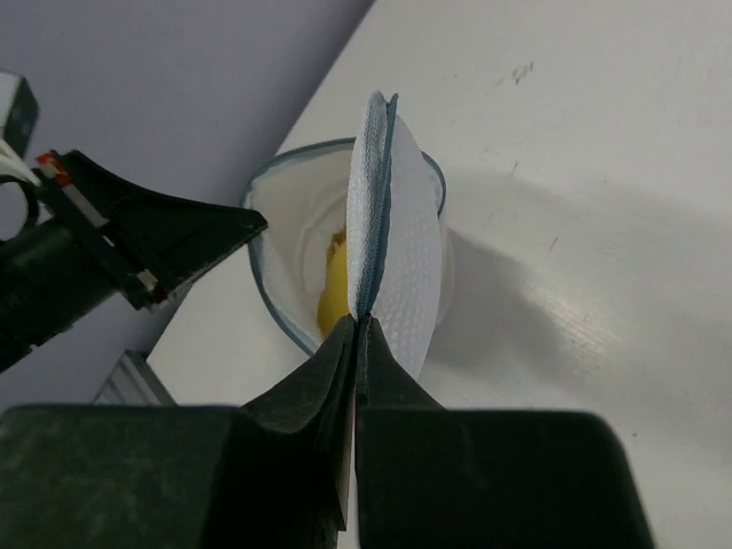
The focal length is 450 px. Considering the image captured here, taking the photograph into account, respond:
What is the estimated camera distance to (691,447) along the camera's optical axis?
0.31m

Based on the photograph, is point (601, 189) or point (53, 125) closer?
point (601, 189)

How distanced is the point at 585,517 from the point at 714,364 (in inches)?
14.51

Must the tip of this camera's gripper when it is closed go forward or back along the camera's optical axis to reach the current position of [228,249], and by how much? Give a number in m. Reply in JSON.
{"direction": "forward", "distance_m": 0.154}

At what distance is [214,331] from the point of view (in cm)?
55.8

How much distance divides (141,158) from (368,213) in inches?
18.32

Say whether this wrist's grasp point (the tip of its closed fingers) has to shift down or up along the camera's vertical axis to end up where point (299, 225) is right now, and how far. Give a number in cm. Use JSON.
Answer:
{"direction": "up", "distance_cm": 5.5}

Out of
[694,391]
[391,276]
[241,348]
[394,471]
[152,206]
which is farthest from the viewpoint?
[241,348]

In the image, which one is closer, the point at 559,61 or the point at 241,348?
the point at 559,61

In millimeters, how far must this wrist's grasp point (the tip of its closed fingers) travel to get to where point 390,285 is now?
21

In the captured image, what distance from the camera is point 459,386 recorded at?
1.244 ft

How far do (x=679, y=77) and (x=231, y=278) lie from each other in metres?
0.51

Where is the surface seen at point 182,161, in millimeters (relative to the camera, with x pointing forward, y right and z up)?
(552, -237, 136)

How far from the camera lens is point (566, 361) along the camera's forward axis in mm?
352

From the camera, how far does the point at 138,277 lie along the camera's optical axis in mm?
255

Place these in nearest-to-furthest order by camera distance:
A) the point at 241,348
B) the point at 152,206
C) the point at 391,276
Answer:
1. the point at 391,276
2. the point at 152,206
3. the point at 241,348

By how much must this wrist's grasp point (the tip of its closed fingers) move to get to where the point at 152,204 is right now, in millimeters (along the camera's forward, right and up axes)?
(137, -137, 62)

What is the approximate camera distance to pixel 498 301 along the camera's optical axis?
401mm

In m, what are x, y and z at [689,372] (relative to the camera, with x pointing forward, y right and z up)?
(0.321, 0.227, -0.072)

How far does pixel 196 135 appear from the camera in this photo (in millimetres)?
548

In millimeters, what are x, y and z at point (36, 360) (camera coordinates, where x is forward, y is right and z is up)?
(542, -412, -108)

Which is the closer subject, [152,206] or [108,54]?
[152,206]

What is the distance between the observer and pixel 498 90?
18.16 inches

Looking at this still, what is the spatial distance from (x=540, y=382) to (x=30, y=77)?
1.731 ft

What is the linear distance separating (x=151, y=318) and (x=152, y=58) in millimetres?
334

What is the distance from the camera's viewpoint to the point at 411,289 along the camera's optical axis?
16.9 centimetres

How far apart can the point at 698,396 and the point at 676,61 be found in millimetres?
282
